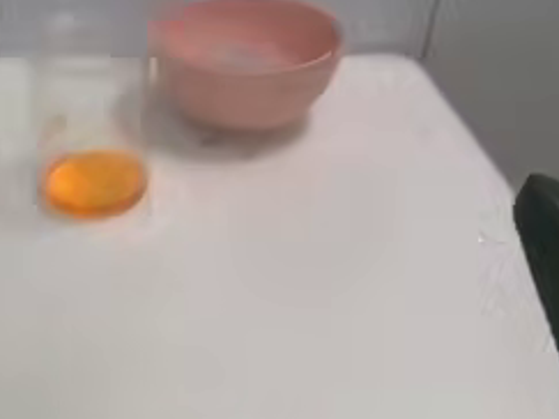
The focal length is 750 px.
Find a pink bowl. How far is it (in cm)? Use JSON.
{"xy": [247, 49], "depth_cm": 60.8}
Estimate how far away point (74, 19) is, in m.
0.66
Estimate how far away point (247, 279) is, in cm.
43.9
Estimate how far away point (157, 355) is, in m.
0.39
